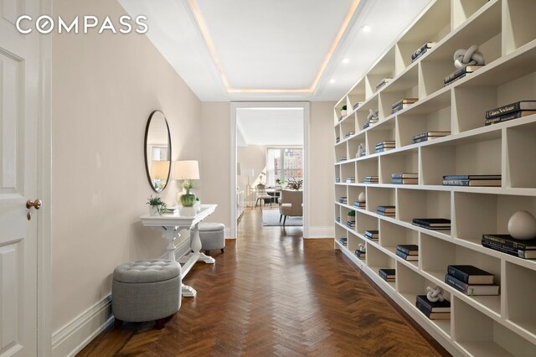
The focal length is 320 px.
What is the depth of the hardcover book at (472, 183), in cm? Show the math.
Endpoints: (442, 183), (501, 183)
True size ≈ 35.2 cm
Size in pixels = 501 − 442 = 59 px
Depth = focal length × true size ÷ size in pixels = 320 × 35.2 ÷ 59 = 190.9 cm
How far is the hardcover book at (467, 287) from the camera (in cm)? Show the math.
Endpoints: (444, 281), (499, 293)
True size ≈ 33.6 cm
Size in pixels = √((499 − 444)² + (293 − 281)²) = 56 px
Depth = focal length × true size ÷ size in pixels = 320 × 33.6 ÷ 56 = 192.0 cm
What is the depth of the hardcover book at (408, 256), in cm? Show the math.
Endpoints: (395, 253), (418, 259)
True size ≈ 20.1 cm
Size in pixels = √((418 − 395)² + (259 − 253)²) = 24 px
Depth = focal length × true size ÷ size in pixels = 320 × 20.1 ÷ 24 = 268.0 cm
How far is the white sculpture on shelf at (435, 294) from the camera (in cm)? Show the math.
Endpoints: (425, 294), (443, 294)
True size ≈ 13.7 cm
Size in pixels = 443 − 425 = 18 px
Depth = focal length × true size ÷ size in pixels = 320 × 13.7 ÷ 18 = 243.6 cm
